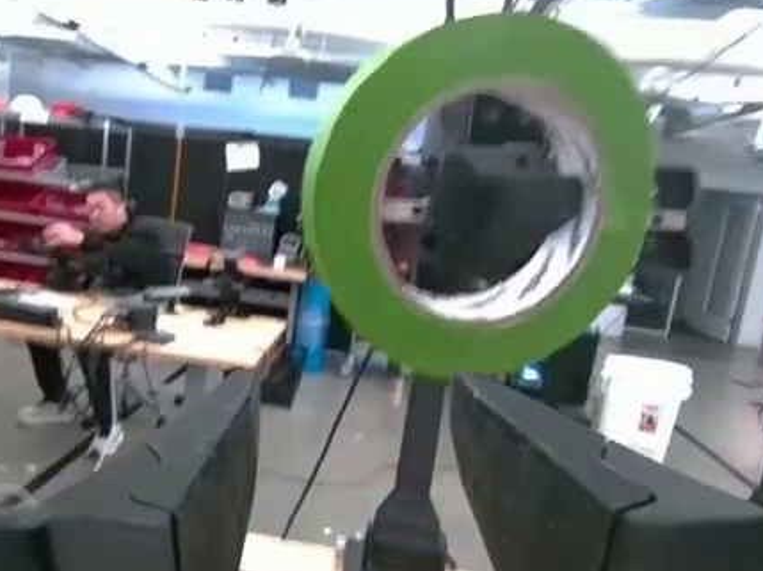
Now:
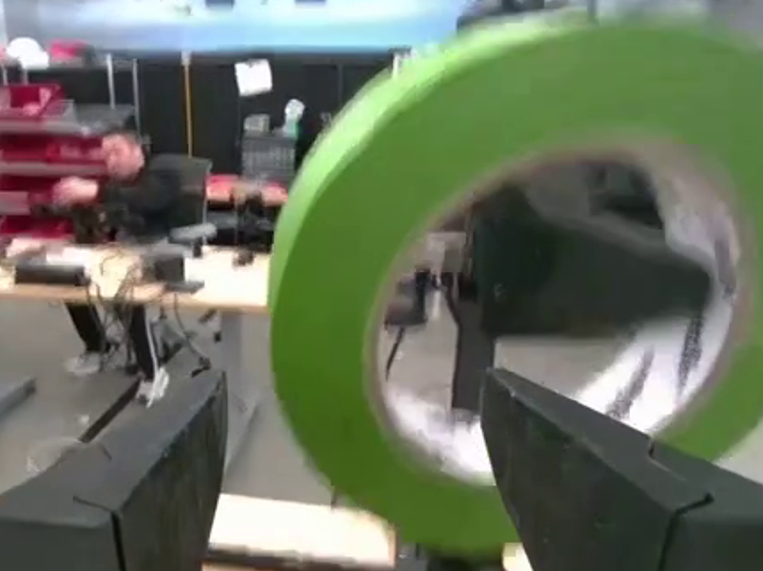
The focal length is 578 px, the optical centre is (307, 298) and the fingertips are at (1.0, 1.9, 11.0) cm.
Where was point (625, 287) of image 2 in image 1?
[533, 205]
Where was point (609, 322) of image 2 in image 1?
[529, 241]
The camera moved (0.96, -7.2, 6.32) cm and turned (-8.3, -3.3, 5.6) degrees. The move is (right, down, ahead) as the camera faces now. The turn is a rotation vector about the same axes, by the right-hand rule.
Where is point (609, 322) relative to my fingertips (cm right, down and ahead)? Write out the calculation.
Match in image 1: (529, 241)
Lens distortion: small
Corrected for the turn = (529, 241) rotated by (8.3, 3.3, -5.6) degrees = (564, 128)
Shift in y = 128 - 322 = -194 px
Pixels from centre = 128 - 298 = -170 px
Depth = (focal length * move down - pixels from centre * move ahead) / shift = (578 * (-7.2) - (-170) * 6.32) / (-194) = (-4161.6 - (-1074.4)) / (-194) = -3087.2 / (-194) = 15.9 cm
Right of the camera = (x - centre x) * depth / focal length = (609 - 307) * 15.9 / 578 = 8.3 cm
Down from the camera = (y - centre y) * depth / focal length = (322 - 298) * 15.9 / 578 = 0.7 cm
From the fingertips = (right, down, depth) - fingertips = (8.3, 0.7, 15.9) - (1.0, 1.9, 11.0) = (7.3, -1.2, 4.9) cm
If I closed now, would that point be between the fingertips? no
